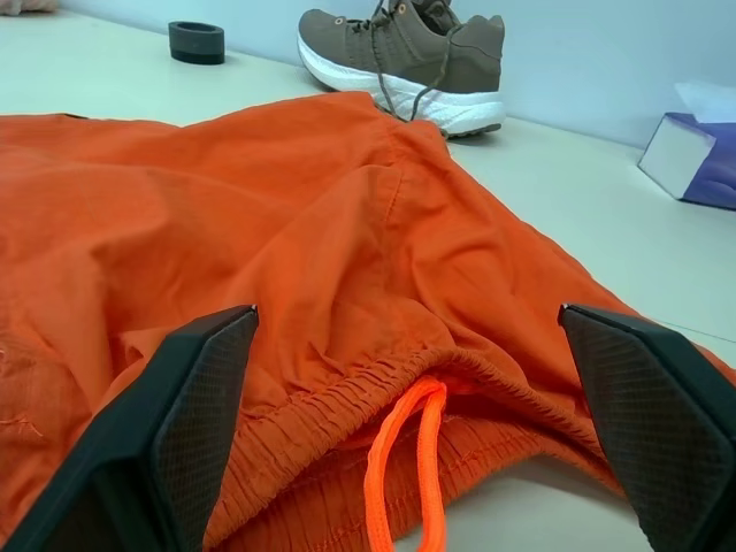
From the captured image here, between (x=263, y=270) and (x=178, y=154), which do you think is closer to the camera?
(x=263, y=270)

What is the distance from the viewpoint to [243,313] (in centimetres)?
9.6

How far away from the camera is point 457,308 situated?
188mm

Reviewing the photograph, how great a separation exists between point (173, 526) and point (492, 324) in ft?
0.450

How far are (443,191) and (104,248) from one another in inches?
5.96

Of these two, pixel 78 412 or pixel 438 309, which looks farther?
pixel 438 309

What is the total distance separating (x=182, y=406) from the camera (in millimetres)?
65

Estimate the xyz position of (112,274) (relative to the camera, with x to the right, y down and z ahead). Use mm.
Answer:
(-81, 0, 145)

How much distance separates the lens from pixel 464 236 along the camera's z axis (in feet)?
0.670

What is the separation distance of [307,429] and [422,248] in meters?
0.106

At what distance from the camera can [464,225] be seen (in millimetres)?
213

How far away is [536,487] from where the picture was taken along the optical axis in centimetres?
14.5

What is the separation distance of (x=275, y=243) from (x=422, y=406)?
0.260ft

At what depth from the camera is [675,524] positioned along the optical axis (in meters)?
0.067

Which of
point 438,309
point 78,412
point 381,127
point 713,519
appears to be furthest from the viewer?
point 381,127

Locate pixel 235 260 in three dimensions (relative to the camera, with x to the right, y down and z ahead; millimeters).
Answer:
(-50, -6, 177)

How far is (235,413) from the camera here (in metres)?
0.088

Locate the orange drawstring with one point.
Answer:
(429, 464)
